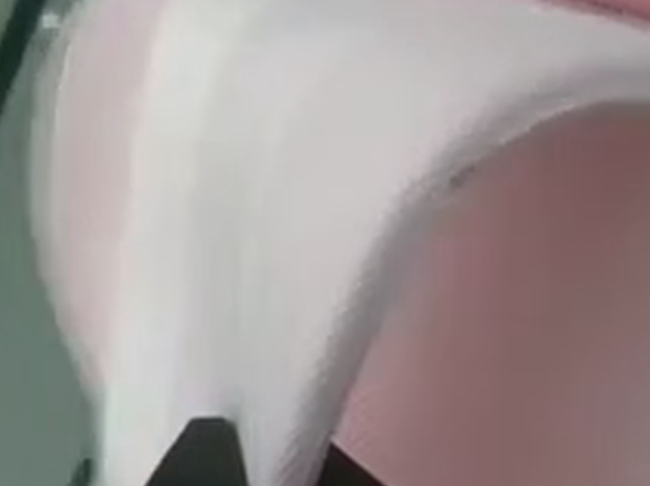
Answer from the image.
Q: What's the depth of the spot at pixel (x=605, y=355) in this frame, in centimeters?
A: 14
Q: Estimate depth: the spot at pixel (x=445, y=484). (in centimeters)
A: 14
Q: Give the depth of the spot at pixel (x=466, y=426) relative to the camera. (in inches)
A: 6
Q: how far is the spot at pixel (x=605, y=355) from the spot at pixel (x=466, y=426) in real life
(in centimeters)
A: 2
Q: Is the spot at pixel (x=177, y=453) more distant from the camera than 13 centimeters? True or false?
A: false
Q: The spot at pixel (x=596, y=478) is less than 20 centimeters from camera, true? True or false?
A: true
